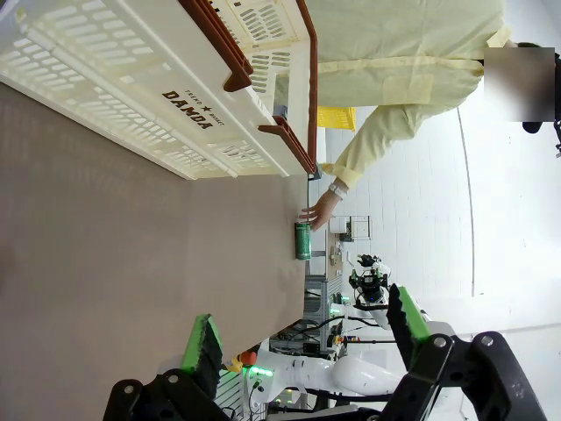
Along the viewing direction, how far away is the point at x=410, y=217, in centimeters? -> 411 centimeters.
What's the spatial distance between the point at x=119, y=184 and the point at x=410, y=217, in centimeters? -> 424 centimeters.
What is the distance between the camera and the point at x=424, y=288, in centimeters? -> 391 centimeters.
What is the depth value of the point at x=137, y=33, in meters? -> 0.16 meters.
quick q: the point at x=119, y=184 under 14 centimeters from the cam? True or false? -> False.
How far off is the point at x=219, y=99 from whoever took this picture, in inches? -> 10 inches.
